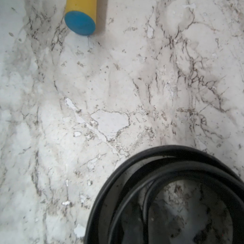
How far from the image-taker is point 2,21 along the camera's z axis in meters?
0.158

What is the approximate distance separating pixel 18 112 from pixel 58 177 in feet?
0.189

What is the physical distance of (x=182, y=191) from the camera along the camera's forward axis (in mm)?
117

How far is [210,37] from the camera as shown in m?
0.155

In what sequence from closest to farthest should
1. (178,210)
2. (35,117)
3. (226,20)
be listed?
(178,210) → (35,117) → (226,20)

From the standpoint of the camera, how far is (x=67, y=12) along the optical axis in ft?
0.437

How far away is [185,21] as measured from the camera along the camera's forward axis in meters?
0.160

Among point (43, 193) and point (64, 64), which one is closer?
point (43, 193)

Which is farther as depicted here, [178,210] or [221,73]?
[221,73]

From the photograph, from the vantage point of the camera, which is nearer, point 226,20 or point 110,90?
point 110,90

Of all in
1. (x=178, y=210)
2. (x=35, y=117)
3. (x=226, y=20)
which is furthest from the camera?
(x=226, y=20)

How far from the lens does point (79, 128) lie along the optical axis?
0.430 ft

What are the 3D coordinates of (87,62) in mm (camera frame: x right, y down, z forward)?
(-30, -50, 147)

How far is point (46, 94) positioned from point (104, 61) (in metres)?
0.056

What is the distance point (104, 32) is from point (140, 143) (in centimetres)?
10.5

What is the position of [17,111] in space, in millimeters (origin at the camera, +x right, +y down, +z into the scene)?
(-80, -7, 135)

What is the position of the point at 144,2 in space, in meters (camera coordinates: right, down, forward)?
(0.025, -0.118, 0.166)

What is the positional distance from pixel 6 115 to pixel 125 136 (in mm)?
93

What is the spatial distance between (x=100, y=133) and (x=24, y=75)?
0.080 metres

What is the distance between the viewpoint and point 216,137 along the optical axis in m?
0.127

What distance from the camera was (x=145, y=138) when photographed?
0.421 feet

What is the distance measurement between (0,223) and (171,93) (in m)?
0.154

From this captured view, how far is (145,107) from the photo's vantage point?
135 mm
